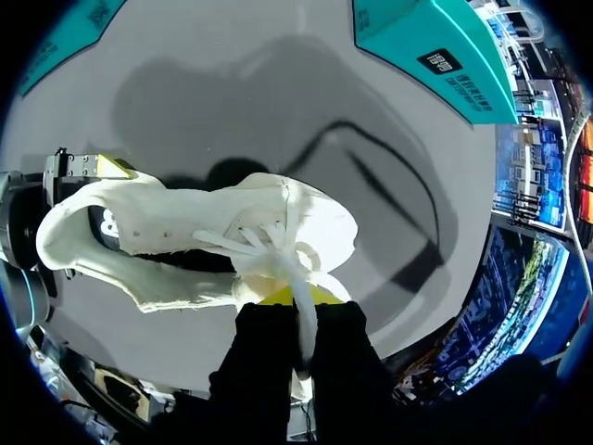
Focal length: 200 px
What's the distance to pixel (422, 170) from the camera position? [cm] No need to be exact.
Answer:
About 27 cm
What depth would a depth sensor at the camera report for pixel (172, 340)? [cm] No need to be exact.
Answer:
About 20 cm
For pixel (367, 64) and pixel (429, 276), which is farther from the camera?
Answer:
Pixel (429, 276)
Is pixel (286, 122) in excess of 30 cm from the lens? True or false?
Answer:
False
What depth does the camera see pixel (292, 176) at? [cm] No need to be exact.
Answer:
About 21 cm
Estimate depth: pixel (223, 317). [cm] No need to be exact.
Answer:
About 22 cm
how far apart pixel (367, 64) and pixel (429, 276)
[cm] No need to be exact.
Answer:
About 41 cm
